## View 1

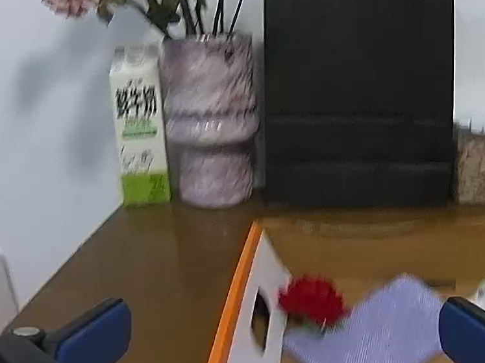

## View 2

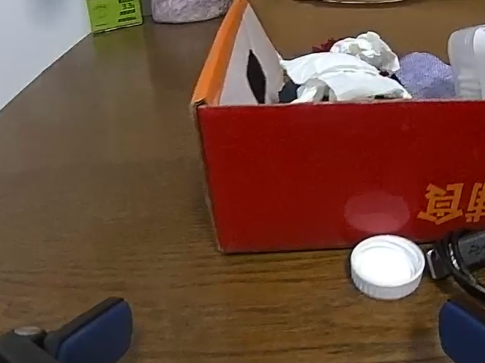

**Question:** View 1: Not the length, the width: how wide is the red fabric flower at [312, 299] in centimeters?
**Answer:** 5.8 cm

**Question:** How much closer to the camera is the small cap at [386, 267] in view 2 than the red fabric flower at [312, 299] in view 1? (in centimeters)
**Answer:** 21.3 cm

